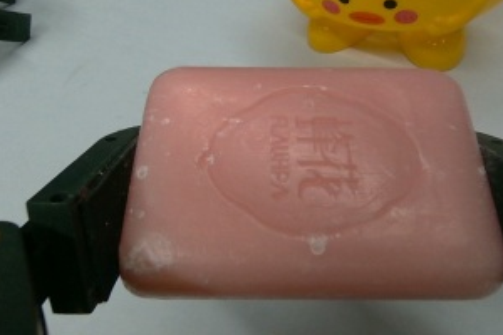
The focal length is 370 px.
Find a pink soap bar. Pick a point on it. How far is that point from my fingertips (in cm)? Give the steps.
Where the fingertips would meet: at (296, 161), depth ≈ 11.2 cm
Pink soap bar: at (311, 193), depth ≈ 7.3 cm
Ahead = object depth - fingertip depth = 7.3 - 11.2 = -3.9 cm
Right of the fingertips ≈ 0.0 cm
Down from the fingertips ≈ 0.4 cm
Straight-line distance = √(ahead² + right² + down²) = √((-3.9)² + 0.0² + 0.4²) = 3.9 cm
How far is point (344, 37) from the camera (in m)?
0.21
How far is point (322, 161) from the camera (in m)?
0.08
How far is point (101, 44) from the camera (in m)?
0.28
